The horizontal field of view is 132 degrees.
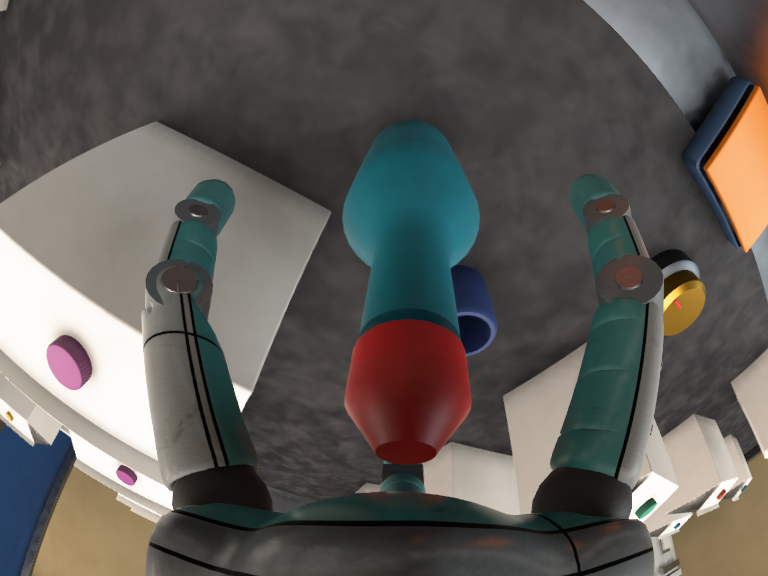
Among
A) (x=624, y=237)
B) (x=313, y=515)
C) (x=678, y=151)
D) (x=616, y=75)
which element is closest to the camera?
(x=313, y=515)

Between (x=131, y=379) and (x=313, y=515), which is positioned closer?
(x=313, y=515)

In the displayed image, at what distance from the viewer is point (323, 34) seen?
21.6 centimetres

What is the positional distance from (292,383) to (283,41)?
46.5cm

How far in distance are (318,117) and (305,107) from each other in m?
0.01

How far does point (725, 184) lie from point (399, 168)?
0.35 meters

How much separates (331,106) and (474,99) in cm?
12.2

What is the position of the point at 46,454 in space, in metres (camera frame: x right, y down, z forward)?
(-2.186, 1.078, 1.146)

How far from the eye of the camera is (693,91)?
0.20 m

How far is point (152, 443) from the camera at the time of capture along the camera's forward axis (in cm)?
15.7

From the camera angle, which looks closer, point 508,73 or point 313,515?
point 313,515

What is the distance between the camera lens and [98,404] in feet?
0.47

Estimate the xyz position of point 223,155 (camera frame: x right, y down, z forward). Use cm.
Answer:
(-15.7, -13.0, 28.2)

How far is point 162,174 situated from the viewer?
0.21 metres

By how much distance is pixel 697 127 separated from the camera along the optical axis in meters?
0.22

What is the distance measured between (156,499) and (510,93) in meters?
0.65

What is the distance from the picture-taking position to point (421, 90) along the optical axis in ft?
0.80

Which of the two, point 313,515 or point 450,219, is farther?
point 450,219

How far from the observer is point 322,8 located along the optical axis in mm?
201

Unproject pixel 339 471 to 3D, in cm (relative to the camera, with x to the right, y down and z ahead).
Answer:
(-11.0, 45.5, 73.4)

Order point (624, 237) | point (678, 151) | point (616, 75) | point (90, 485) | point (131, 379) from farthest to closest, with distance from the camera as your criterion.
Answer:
point (90, 485) → point (678, 151) → point (616, 75) → point (131, 379) → point (624, 237)

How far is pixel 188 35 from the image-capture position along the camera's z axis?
0.682 feet

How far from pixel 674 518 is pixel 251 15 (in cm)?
178.7
